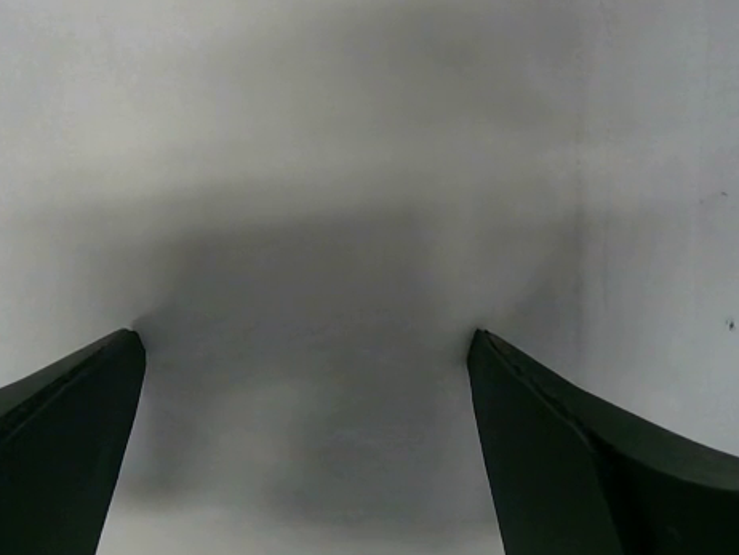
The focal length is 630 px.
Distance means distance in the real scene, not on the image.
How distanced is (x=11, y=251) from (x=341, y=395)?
0.08 m

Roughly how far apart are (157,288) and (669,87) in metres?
0.12

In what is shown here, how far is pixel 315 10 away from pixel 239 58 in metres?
0.02

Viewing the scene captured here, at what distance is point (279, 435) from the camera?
0.16 metres

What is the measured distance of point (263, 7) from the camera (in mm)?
119

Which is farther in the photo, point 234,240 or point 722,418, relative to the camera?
point 722,418

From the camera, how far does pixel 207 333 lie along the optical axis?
0.476 feet

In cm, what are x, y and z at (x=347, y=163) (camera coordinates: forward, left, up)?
(13.1, 0.5, 2.4)

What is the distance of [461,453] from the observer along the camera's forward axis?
0.528 feet

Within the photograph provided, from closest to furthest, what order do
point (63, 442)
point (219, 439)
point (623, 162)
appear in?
point (63, 442) → point (623, 162) → point (219, 439)

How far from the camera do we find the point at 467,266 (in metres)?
0.14

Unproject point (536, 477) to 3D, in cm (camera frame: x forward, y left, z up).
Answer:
(10.4, -2.7, -3.3)

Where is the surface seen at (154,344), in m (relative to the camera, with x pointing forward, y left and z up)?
(0.146, 0.051, -0.016)

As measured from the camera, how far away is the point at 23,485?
0.292 feet

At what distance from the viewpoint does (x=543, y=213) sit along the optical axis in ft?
0.45

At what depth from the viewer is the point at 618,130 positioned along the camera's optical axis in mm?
131

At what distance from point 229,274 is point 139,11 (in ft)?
0.19

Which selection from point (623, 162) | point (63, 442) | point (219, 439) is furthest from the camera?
point (219, 439)

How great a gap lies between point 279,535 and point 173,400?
0.163 feet

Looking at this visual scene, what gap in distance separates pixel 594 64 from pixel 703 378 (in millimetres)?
81

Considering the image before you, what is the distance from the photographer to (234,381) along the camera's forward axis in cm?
15.0

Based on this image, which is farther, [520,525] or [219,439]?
[219,439]

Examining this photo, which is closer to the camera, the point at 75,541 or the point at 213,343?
the point at 75,541
